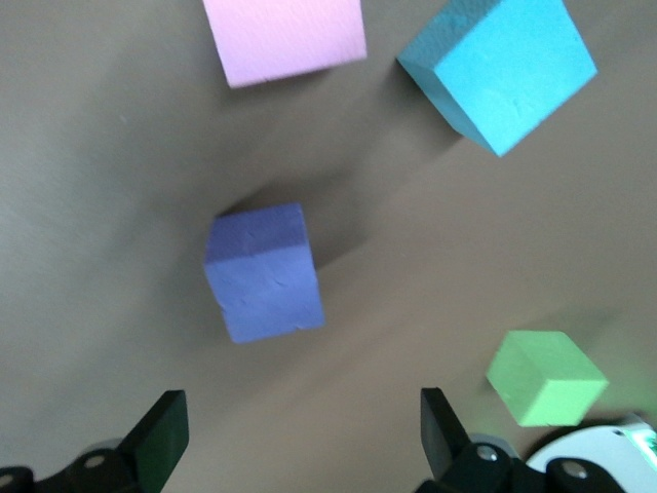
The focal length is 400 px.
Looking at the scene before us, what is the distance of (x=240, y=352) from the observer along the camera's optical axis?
326 mm

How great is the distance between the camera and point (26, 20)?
0.192 metres

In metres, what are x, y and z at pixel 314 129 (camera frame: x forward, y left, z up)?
(0.241, 0.010, 0.072)

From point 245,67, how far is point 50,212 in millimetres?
168

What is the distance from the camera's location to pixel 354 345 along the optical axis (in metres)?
0.342

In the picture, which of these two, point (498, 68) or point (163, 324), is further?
point (163, 324)

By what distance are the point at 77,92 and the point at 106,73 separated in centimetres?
2.0

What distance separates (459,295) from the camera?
33.0 cm

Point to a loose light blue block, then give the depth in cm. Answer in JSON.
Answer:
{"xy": [498, 71], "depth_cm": 18.1}

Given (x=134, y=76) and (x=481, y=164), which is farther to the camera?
(x=481, y=164)

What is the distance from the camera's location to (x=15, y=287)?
0.872 ft

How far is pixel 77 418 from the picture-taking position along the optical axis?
33.9 cm

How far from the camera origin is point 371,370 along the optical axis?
36.2 centimetres

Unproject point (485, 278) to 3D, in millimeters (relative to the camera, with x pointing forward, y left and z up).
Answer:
(325, -126, -25)

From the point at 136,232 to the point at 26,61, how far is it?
10.6cm

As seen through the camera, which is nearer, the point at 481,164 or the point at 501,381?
the point at 481,164

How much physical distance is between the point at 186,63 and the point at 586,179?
281 millimetres

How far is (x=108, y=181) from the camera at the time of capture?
0.238 metres
